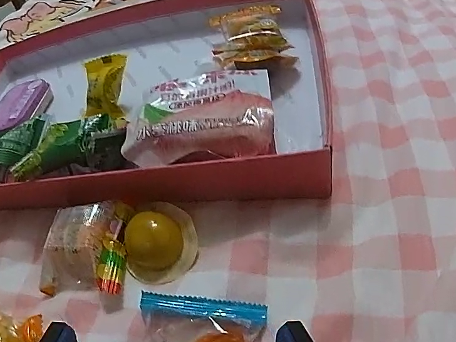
### If the photo is cropped starting at the upper edge, would the green packet @ (x=64, y=145) be removed before the yellow round sweet @ (x=154, y=241)?
yes

### Would turning the camera to the left make the yellow round sweet @ (x=154, y=241) drift toward the edge of the frame?
no

### From the camera's view, can you rule out the yellow round sweet @ (x=154, y=241) being to the left of the green packet @ (x=64, y=145)?
yes

